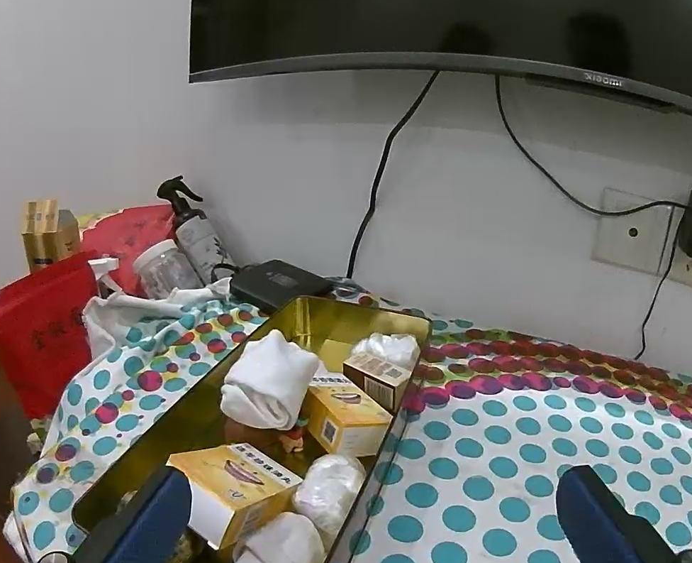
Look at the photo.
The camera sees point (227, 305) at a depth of 56.6 cm.
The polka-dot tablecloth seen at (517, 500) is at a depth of 27.7 cm.
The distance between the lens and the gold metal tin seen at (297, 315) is 47.5 cm.
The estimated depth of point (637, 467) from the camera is 29.4 cm.
